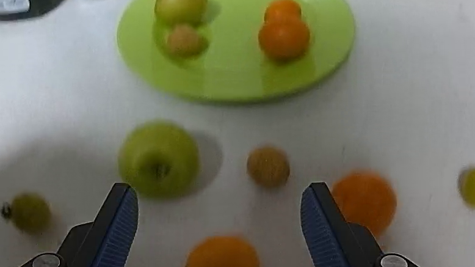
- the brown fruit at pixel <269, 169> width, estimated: 2.7 centimeters
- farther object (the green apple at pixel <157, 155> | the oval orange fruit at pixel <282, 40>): The oval orange fruit
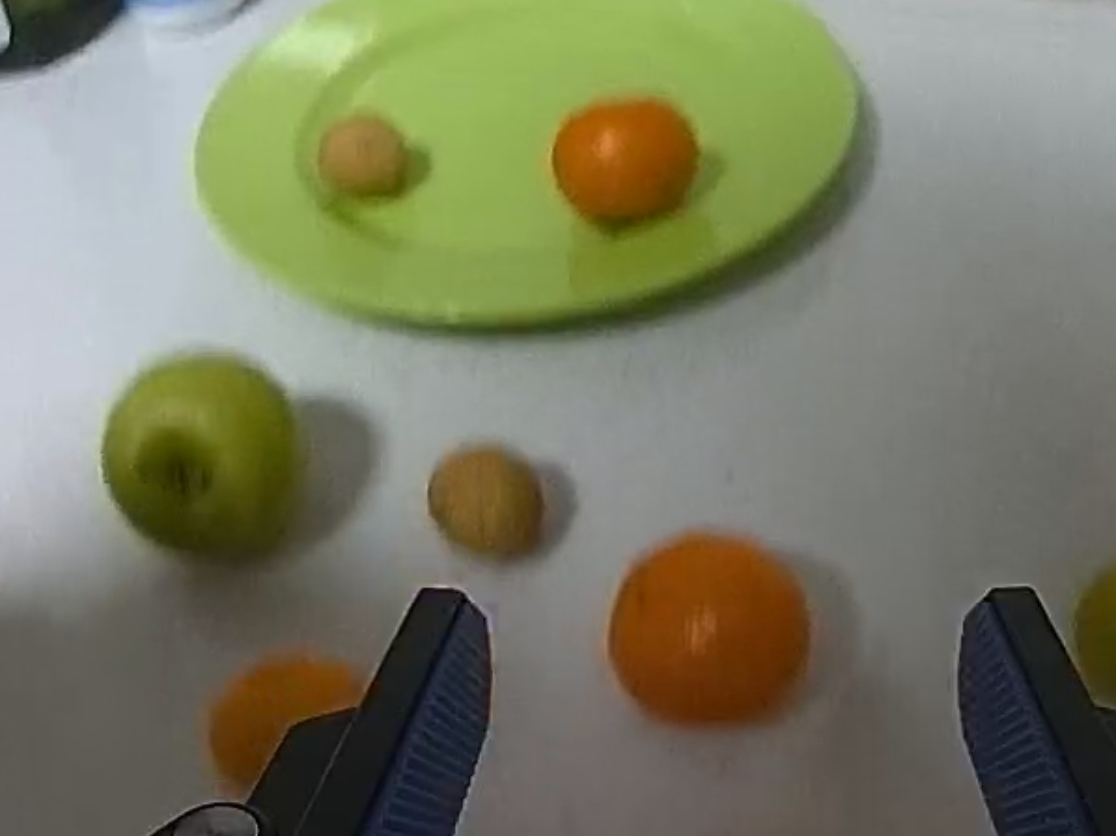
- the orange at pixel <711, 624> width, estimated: 3.9 centimeters
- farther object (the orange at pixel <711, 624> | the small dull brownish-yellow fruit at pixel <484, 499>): The small dull brownish-yellow fruit
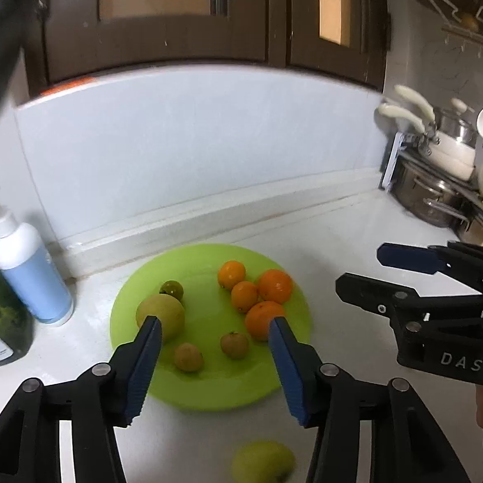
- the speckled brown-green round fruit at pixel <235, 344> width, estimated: 2.8 centimeters
